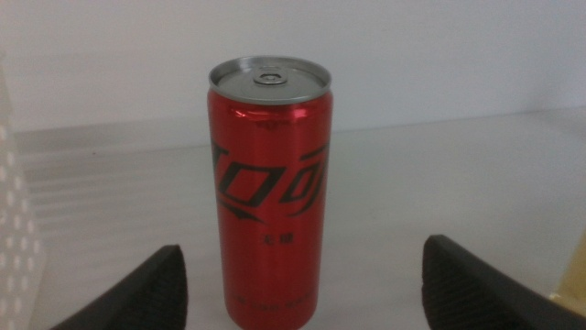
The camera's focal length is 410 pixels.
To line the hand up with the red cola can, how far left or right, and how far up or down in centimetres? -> 1.3 left; 3.8 up
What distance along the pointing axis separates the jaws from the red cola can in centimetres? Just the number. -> 6.8
